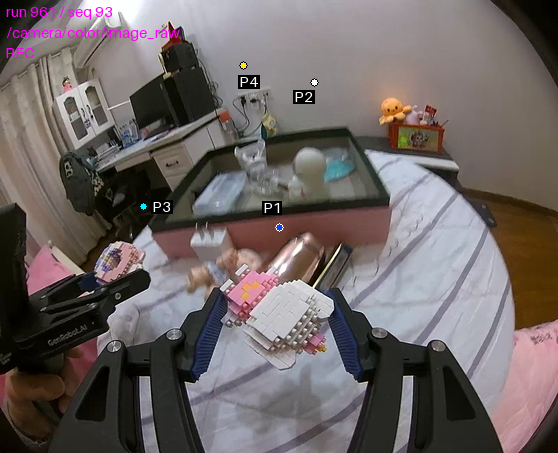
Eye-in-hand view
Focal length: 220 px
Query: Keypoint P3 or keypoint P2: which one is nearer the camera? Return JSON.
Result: {"answer": "keypoint P2"}
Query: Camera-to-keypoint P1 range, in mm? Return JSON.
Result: {"answer_mm": 209}
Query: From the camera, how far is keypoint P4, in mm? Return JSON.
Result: {"answer_mm": 1054}
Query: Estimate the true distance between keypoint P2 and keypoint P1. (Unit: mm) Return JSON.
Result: {"answer_mm": 1277}
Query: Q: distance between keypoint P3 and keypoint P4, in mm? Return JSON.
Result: {"answer_mm": 1570}
